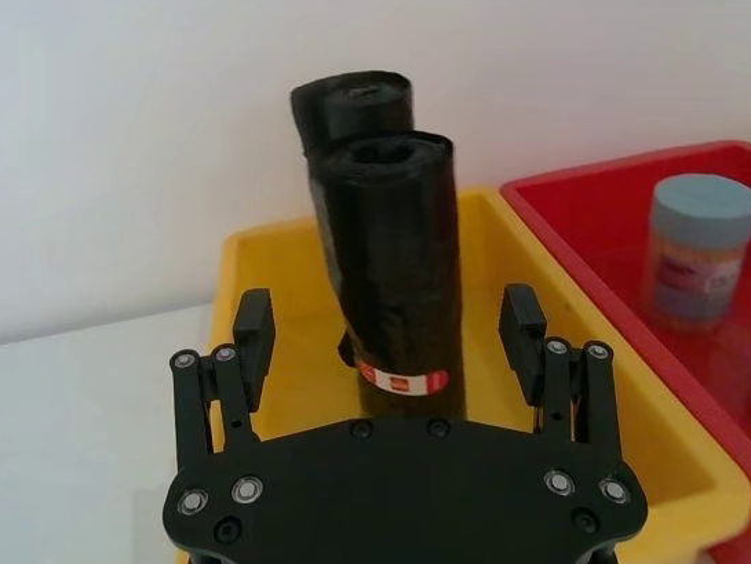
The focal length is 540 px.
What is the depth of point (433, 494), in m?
0.099
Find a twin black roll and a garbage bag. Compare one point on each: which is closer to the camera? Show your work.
Twin black roll: at (357, 108), depth ≈ 21.3 cm
Garbage bag: at (394, 247), depth ≈ 18.1 cm
Compare the depths: 18.1 < 21.3
Answer: garbage bag
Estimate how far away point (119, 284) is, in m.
0.428
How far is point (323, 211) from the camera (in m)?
0.184
